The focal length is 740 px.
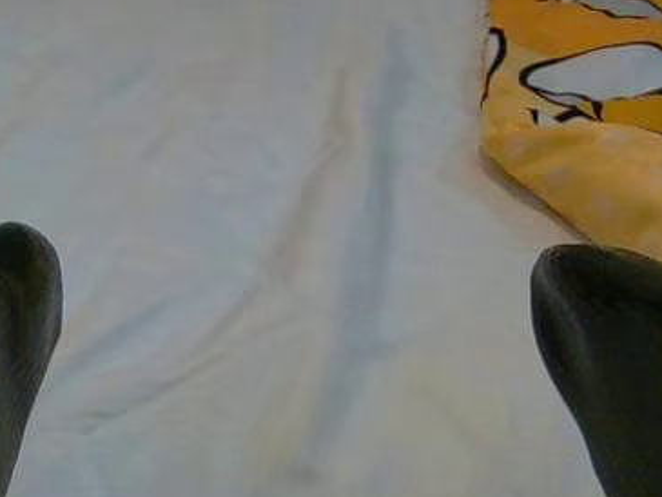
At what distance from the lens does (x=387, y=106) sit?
17.59 inches

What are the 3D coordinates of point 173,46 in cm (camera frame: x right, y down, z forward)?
(-11.4, -14.5, 51.0)

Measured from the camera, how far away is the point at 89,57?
1.592 feet

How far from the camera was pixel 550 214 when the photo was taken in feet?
1.19

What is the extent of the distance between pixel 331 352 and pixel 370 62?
0.28 m

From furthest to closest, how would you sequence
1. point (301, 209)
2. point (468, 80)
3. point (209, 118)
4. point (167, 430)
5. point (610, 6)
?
point (610, 6) → point (468, 80) → point (209, 118) → point (301, 209) → point (167, 430)

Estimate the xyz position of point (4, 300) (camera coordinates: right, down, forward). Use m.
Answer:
(-0.036, 0.006, 0.079)

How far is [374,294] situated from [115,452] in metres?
0.12

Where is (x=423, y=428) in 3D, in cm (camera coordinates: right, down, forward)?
(3.1, 6.2, 26.2)

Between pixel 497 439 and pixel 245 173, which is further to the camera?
pixel 245 173

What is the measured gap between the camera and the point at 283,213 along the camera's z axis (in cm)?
34.6

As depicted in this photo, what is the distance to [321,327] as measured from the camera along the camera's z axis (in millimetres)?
290

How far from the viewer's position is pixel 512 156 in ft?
1.21

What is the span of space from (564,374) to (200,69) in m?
0.42

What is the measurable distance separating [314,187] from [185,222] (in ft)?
0.23

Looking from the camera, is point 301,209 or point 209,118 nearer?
point 301,209

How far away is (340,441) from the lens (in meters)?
0.26

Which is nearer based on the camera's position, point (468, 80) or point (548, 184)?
point (548, 184)

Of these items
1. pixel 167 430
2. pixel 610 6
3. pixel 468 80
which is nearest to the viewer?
pixel 167 430

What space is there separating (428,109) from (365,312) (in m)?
0.19

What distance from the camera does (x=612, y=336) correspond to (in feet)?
0.29

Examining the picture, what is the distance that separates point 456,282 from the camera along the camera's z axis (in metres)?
0.32

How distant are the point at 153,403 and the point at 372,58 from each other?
0.33m
